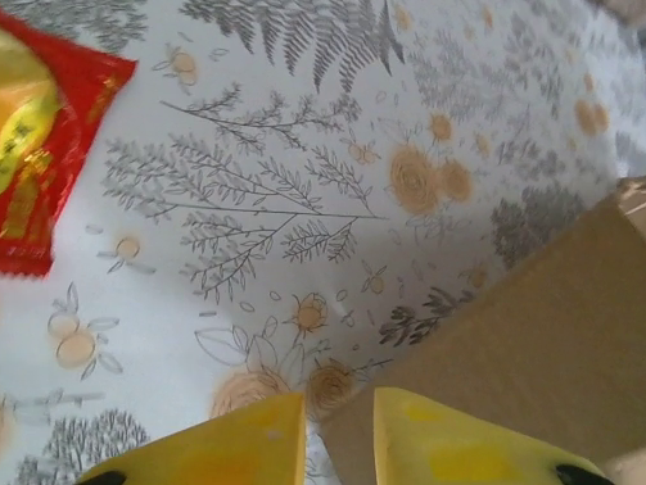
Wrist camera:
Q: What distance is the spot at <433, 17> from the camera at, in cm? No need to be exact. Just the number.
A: 37
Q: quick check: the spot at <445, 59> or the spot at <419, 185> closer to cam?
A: spot at <419, 185>
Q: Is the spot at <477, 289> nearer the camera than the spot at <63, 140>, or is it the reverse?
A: spot at <63, 140>
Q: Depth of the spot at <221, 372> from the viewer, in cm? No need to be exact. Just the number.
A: 21
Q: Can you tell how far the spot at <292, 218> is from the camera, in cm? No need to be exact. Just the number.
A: 25
